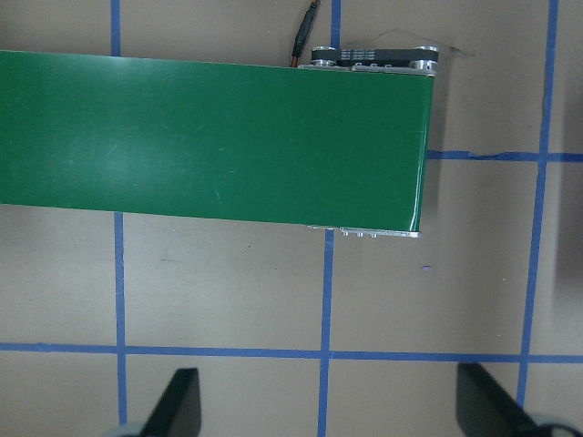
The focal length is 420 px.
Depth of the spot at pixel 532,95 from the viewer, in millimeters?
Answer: around 464 mm
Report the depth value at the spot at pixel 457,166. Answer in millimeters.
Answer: around 473 mm
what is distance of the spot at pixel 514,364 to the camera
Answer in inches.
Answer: around 19.7 in
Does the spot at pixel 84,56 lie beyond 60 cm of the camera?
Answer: nope
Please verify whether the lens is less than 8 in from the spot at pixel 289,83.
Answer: nope
